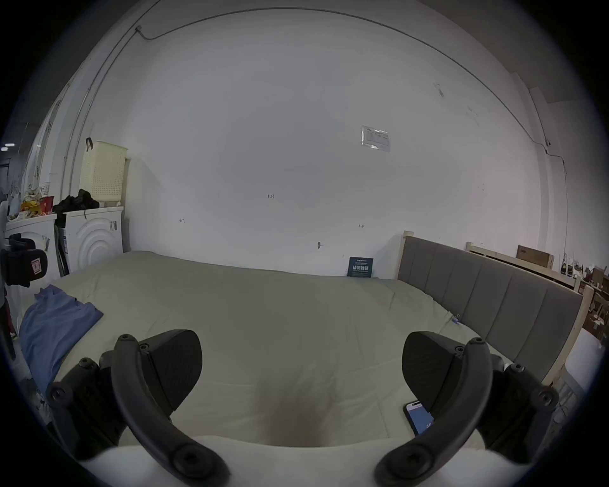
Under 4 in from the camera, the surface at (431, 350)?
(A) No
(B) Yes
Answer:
B
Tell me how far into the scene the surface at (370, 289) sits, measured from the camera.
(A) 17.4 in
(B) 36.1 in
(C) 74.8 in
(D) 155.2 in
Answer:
B
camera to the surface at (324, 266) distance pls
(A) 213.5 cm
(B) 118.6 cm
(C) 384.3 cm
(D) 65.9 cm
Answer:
B
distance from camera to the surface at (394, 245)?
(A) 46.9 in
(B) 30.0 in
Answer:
A
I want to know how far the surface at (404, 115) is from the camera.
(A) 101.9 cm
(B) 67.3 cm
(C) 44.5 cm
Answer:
A
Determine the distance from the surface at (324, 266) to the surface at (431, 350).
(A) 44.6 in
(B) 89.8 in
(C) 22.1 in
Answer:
A
